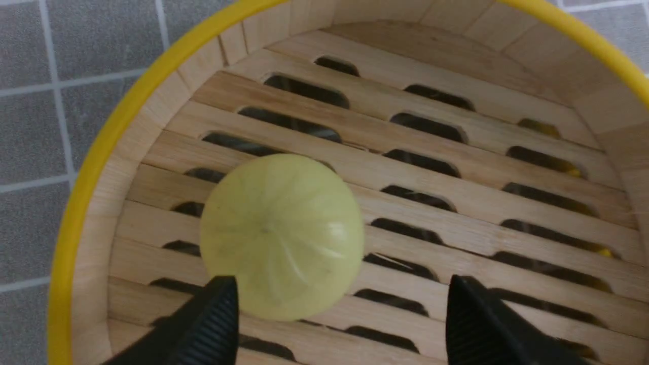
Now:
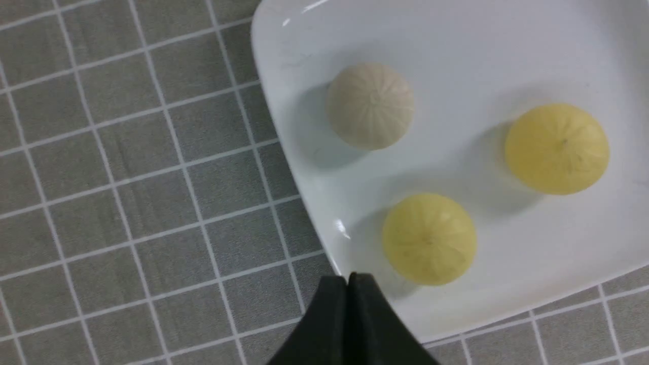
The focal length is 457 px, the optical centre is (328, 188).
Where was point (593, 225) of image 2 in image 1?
out of view
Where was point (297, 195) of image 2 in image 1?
out of view
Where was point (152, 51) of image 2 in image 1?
out of view
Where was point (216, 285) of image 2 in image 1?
out of view
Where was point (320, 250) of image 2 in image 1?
out of view
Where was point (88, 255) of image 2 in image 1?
out of view
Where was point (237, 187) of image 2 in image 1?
out of view
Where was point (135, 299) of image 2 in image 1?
out of view
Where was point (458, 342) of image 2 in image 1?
out of view
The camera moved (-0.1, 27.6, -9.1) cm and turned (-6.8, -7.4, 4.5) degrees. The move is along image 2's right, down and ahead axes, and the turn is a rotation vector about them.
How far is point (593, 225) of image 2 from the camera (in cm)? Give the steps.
Same point in image 1: out of view, so can't triangulate
Estimated depth ≈ 30.3 cm
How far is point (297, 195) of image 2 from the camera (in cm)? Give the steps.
Same point in image 1: out of view, so can't triangulate
Estimated depth ≈ 31.1 cm
